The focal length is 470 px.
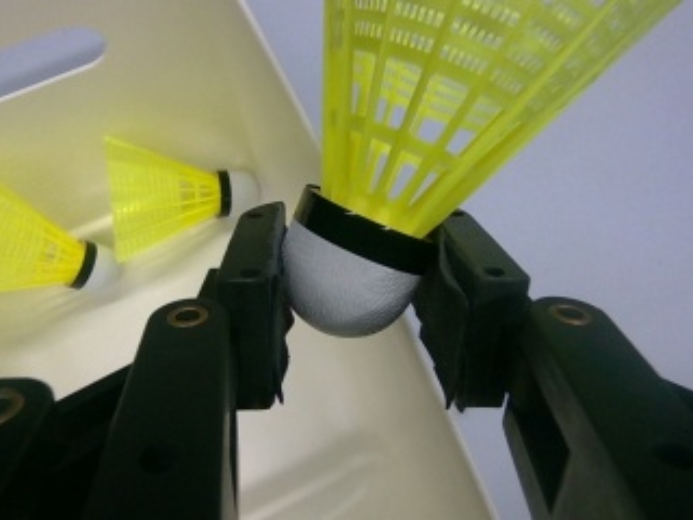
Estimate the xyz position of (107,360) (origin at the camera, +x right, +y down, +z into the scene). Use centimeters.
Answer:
(-13.3, 5.6, 25.2)

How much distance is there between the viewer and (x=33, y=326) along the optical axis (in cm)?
24.9

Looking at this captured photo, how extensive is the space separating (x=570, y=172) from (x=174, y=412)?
0.312m

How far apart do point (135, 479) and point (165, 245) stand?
23.4 cm

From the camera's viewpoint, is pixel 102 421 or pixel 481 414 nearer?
pixel 102 421

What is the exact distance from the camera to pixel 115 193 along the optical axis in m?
0.210

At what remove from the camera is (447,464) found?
27.2cm

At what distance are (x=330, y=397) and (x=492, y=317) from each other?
197mm

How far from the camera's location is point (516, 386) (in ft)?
0.270

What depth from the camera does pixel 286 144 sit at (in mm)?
290

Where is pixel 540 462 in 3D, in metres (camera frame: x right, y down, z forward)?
(0.030, 0.031, 0.074)

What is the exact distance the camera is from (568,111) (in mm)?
318

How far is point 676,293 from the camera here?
0.306m

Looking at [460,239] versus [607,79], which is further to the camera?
[607,79]

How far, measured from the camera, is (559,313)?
7.9cm

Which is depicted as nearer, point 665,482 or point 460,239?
point 665,482

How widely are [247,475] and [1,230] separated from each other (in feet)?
0.566
